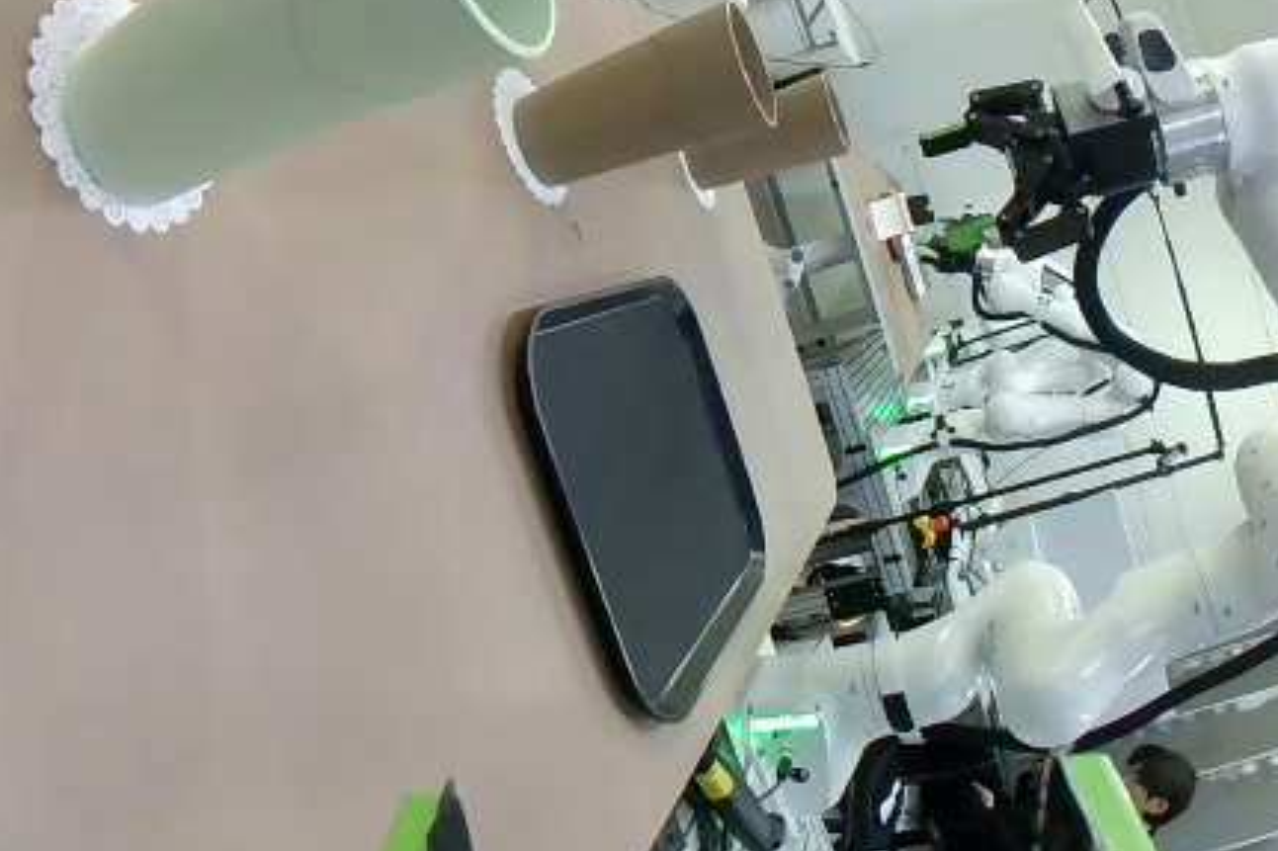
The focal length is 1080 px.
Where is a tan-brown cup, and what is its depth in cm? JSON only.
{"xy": [689, 87], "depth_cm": 66.9}
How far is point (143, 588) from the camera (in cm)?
29.1
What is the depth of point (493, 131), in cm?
65.8
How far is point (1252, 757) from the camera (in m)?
4.410
